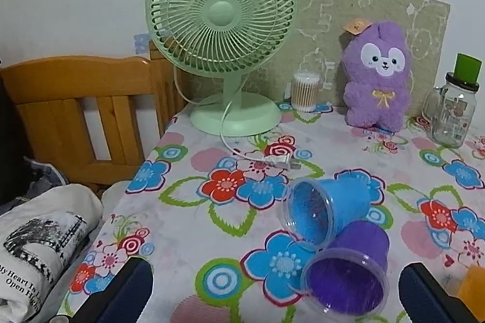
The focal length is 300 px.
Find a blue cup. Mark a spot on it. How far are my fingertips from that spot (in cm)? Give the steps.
Where the fingertips would meet: pixel (273, 252), depth ≈ 13.1 cm
Blue cup: pixel (331, 209), depth ≈ 27.9 cm
Forward = object depth - fingertip depth = 27.9 - 13.1 = 14.8 cm
Right of the fingertips ≈ 5.5 cm
Down from the fingertips ≈ -0.1 cm
Total distance = sqrt(forward^2 + right^2 + down^2) = sqrt(14.8^2 + 5.5^2 + (-0.1)^2) = 15.8 cm
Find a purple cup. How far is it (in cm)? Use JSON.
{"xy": [347, 281], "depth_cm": 26.4}
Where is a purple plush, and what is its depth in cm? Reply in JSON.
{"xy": [376, 59], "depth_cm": 51.2}
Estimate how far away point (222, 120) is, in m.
0.51
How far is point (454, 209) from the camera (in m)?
0.38
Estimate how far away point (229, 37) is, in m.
0.38
